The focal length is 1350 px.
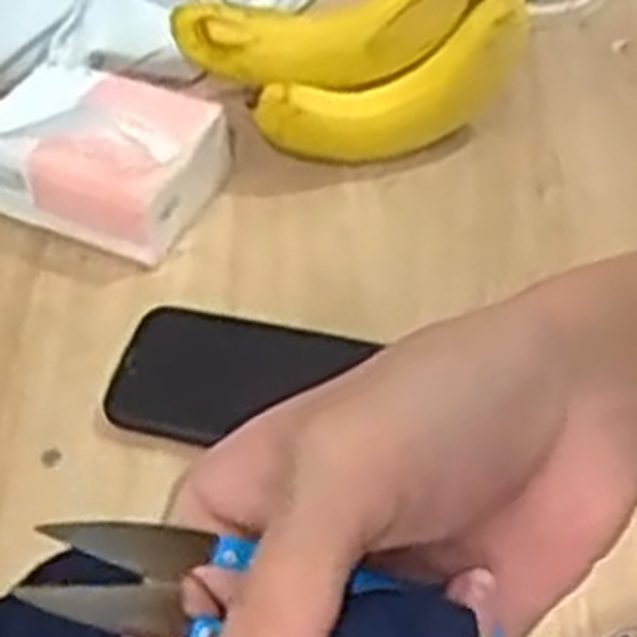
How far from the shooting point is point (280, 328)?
686mm

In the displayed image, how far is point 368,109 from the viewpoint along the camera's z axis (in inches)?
29.60

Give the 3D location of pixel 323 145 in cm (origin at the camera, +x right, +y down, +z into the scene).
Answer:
(0.2, -9.7, 76.0)

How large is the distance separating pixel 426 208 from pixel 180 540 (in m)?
0.468

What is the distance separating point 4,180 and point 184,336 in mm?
148

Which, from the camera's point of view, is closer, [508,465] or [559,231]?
[508,465]

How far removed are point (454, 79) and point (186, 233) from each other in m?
0.170

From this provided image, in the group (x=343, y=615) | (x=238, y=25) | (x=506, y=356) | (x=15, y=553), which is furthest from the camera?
(x=238, y=25)

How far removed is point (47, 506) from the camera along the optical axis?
0.625m

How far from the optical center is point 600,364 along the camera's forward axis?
342mm

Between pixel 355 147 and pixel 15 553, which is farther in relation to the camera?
pixel 355 147

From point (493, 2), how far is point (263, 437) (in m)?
0.465

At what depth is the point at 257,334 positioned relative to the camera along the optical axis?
0.683 meters

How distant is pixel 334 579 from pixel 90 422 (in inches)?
14.86

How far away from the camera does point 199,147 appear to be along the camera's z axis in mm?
727

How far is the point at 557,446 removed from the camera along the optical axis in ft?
1.080

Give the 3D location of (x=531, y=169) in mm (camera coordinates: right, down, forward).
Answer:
(117, -83, 761)

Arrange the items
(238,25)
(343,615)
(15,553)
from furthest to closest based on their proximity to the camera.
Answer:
(238,25), (15,553), (343,615)

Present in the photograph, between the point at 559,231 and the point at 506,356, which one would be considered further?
the point at 559,231

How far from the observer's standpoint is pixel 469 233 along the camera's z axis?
0.735 meters

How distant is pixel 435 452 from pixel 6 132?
1.578ft

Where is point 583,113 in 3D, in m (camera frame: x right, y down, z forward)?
(0.152, -0.119, 0.795)

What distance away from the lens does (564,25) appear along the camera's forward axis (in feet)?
2.798
